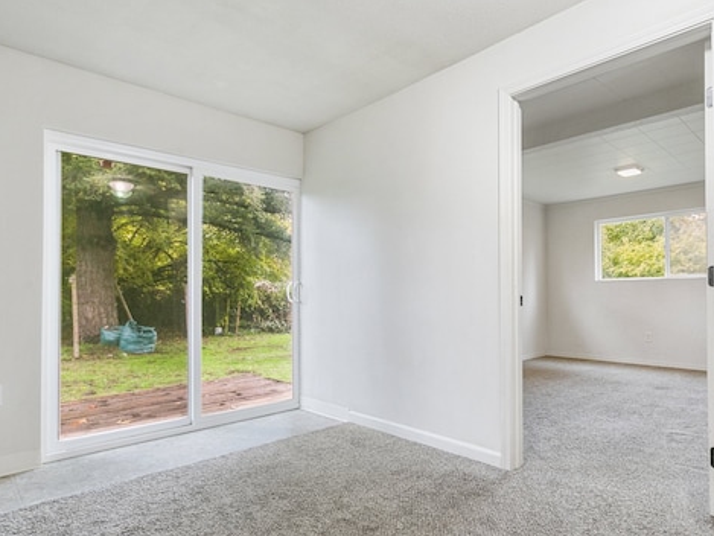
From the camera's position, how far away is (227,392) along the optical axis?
3804mm

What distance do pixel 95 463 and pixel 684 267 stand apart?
6.78 metres

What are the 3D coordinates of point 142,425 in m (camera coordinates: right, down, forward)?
(-1.54, 1.15, 3.38)

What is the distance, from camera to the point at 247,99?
3544 millimetres

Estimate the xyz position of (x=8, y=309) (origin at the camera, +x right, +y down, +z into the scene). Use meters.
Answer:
(-2.03, 0.25, 2.83)

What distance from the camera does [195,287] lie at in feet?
11.9

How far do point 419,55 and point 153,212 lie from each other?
223 centimetres

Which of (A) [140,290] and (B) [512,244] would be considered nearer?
(B) [512,244]

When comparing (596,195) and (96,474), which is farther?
(596,195)

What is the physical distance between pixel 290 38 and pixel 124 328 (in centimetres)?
228

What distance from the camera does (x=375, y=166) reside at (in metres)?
3.47

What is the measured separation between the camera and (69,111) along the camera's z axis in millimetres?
3100

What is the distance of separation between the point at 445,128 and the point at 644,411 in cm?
289

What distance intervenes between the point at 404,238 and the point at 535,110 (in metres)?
1.51

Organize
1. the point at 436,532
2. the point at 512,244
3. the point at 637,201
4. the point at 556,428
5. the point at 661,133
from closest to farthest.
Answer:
the point at 436,532, the point at 512,244, the point at 556,428, the point at 661,133, the point at 637,201

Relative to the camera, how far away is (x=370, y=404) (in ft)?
11.1

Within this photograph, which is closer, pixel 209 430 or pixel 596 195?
pixel 209 430

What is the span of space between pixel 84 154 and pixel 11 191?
20.6 inches

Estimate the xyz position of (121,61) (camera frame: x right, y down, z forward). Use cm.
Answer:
(-146, -128, 302)

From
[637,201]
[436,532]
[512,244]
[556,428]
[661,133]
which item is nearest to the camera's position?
[436,532]

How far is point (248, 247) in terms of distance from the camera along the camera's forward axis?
3995 mm

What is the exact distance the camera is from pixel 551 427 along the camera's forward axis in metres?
3.19

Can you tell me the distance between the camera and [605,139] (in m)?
3.91
